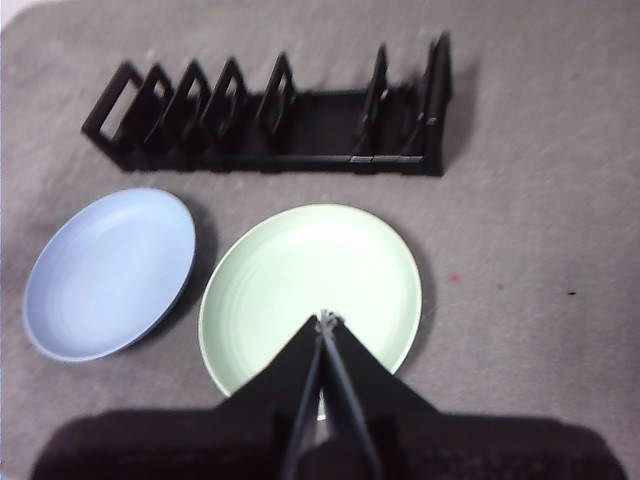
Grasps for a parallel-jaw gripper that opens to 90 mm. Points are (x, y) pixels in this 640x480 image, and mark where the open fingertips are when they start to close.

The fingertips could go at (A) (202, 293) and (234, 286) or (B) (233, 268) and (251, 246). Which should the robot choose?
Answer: A

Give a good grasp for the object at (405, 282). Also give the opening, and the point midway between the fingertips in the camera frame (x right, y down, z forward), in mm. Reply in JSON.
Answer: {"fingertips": [[290, 252], [291, 200]], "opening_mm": 63, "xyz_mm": [-38, -14, 463]}

